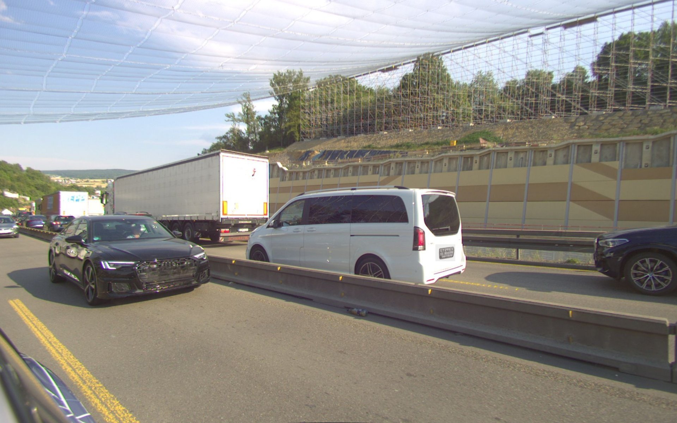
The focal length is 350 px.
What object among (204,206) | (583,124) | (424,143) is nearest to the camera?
(204,206)

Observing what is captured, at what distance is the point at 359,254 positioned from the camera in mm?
6195

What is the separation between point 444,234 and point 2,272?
11.3 meters

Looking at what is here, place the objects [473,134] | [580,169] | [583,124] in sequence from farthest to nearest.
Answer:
[473,134]
[583,124]
[580,169]

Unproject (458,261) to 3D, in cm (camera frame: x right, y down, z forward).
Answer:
(198, 79, 556)

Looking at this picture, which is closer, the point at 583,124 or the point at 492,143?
the point at 492,143

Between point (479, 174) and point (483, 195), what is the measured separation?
11.0 feet

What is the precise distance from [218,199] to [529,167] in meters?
47.1

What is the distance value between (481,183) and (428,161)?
9.92m

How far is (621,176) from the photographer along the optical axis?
139 feet

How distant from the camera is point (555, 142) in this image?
160 ft

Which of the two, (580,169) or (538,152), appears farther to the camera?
(538,152)

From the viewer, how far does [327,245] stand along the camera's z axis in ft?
22.1

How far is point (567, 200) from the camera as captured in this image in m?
45.5

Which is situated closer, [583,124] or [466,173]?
[466,173]

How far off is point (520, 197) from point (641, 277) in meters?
47.7

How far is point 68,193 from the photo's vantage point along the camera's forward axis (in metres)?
38.4

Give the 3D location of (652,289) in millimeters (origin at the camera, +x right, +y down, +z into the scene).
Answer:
(5466, 1319, 6015)

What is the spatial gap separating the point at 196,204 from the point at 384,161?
54.1m

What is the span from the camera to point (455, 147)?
5856 cm

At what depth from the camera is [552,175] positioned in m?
46.9

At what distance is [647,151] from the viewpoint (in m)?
41.3

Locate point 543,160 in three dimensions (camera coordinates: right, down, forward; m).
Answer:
(29.05, -6.65, 48.54)
